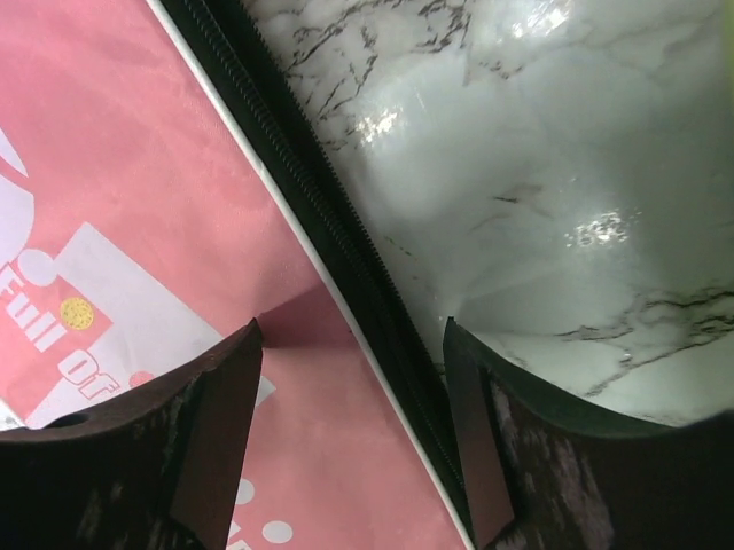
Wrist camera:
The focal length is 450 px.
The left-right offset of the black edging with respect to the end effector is 3.6 centimeters left.
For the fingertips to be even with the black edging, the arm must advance 5.7 centimeters.
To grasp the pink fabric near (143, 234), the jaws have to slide left.
